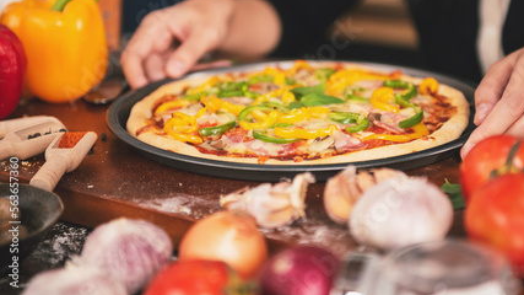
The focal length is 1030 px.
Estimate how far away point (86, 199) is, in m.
0.804
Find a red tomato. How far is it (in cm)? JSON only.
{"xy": [523, 224], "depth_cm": 63.3}
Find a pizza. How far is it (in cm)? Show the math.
Position in the image: (301, 114)
Edges: (129, 117), (468, 110)
Span in pixels = √((468 − 129)² + (117 − 110)²) = 339 px
Real span ≈ 32.4 cm
Depth = focal length × real span ÷ span in pixels = 1030 × 32.4 ÷ 339 = 98.4 cm
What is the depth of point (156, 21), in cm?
114.0
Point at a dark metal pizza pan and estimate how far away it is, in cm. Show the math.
Position in the image: (291, 169)
Edges: (118, 135), (471, 128)
Span in pixels = √((471 − 118)² + (135 − 128)²) = 353 px
Real span ≈ 28.6 cm
Depth = focal length × real span ÷ span in pixels = 1030 × 28.6 ÷ 353 = 83.5 cm
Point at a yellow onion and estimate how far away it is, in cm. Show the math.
Position in the image: (226, 242)
Edges: (185, 234), (268, 252)
Span in pixels = √((268 − 185)² + (252 − 234)²) = 85 px
Real span ≈ 5.4 cm
Depth = focal length × real span ÷ span in pixels = 1030 × 5.4 ÷ 85 = 65.4 cm
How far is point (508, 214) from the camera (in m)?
0.637
